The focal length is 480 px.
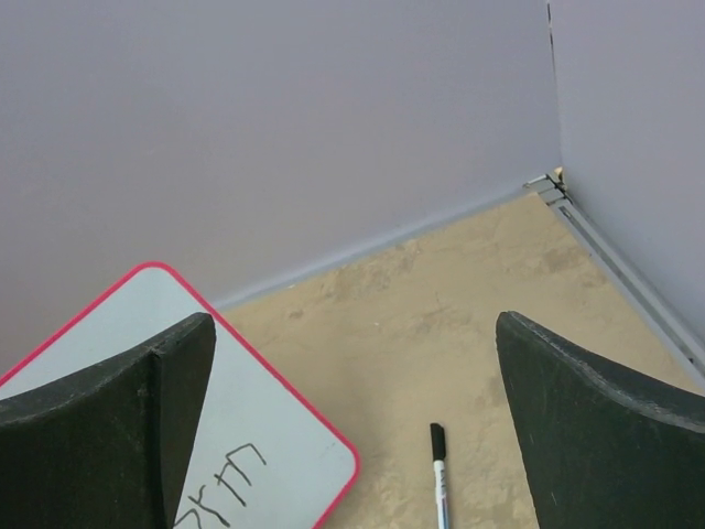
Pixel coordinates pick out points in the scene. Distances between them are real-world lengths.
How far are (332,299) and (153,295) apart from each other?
0.31 m

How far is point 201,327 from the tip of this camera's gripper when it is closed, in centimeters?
4.6

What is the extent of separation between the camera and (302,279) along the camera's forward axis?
769mm

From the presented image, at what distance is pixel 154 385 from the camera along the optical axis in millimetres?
104

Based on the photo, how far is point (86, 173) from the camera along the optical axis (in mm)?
645

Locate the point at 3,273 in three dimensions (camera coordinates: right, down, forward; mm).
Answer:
(-526, 14, 723)

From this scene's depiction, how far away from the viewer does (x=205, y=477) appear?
0.43m

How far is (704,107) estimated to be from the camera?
0.38 meters

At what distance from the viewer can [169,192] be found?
2.227 ft

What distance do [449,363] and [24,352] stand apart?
2.406ft

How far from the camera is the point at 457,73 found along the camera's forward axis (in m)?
0.63

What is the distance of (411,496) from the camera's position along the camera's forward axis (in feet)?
1.54

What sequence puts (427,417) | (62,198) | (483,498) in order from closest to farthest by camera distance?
1. (483,498)
2. (427,417)
3. (62,198)

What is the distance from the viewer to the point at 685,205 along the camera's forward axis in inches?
17.71

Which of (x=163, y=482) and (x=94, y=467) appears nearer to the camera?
(x=94, y=467)

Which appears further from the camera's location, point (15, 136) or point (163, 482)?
point (15, 136)

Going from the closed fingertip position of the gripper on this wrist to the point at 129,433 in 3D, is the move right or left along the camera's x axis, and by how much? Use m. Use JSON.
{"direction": "left", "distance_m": 0.045}

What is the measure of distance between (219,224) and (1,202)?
28.7 centimetres

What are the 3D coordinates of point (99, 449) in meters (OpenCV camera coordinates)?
(-0.044, 0.032, 0.083)

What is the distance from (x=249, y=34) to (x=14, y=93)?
0.29 meters

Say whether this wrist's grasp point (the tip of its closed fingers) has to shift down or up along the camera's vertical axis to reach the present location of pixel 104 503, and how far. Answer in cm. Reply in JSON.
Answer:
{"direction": "down", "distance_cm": 2.5}

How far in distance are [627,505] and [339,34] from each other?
59.9 cm

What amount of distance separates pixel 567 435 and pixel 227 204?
2.159 ft

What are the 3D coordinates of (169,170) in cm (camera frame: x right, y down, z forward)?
(-25.0, -12.9, 65.8)

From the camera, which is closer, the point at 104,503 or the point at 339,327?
the point at 104,503

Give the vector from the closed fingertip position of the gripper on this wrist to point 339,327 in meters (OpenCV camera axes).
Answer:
(-0.018, 0.070, 0.516)

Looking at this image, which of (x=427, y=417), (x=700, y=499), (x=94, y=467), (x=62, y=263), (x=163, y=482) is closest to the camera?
(x=700, y=499)
